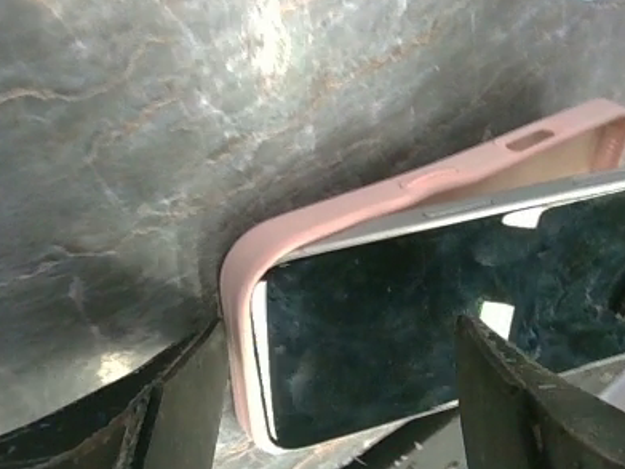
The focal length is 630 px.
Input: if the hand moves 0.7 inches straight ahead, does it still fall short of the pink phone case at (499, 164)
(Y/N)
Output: Y
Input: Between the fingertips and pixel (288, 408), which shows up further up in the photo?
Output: the fingertips
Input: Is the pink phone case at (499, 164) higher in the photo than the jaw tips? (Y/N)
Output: Y
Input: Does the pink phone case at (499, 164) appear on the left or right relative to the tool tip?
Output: right
